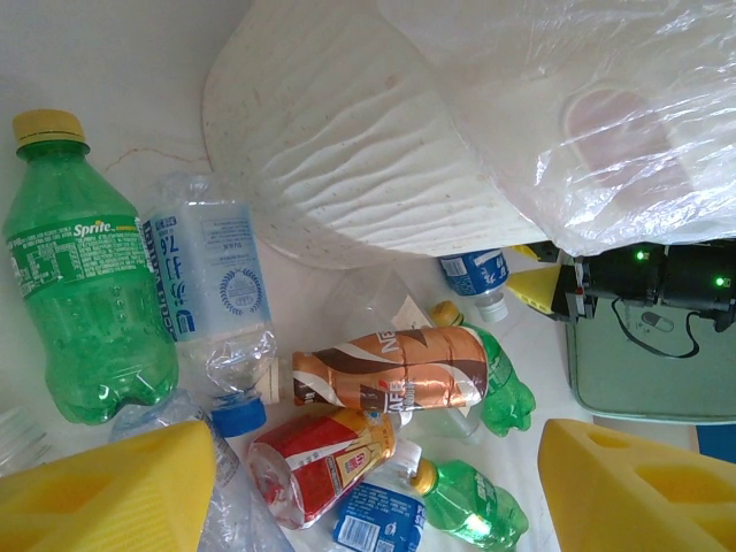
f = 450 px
Please estimate how far the mint-green case at [645, 367] lies from the red-label bottle at [322, 461].
Answer: 512 millimeters or so.
Let me know whether the red-label bottle at [322, 461] exceeds 100 millimeters in width.
Answer: No
Which is farther out, the brown-label bottle at [396, 372] or the mint-green case?
Answer: I'd go with the mint-green case.
Of the green Sprite bottle at [81, 311] and the red-label bottle at [322, 461], which lies nearer to the camera?
Answer: Looks like the green Sprite bottle.
